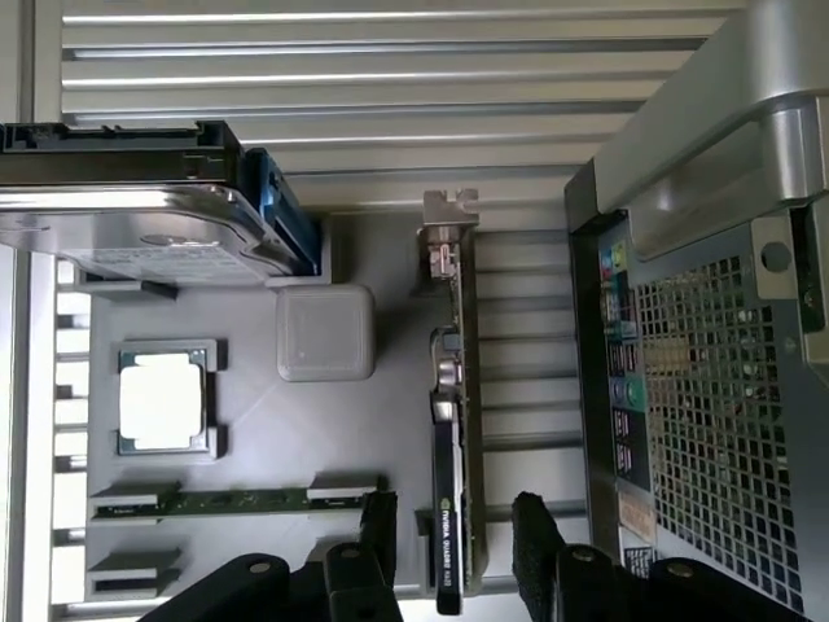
<question>To increase the gap between the gpu and the grey block seen at <325, 333> by moving only the gpu, do I sweep it right or left in the image?</question>
<answer>right</answer>
<question>Turn the photo upside down with a half-turn. Is the grey block seen at <325, 333> then to the right or left of the square silver chip seen at <163, 398>?</question>
<answer>left</answer>
<question>If the photo were rotated 180 degrees, which side of the gpu would the square silver chip seen at <163, 398> be on, left or right?</question>
<answer>right</answer>
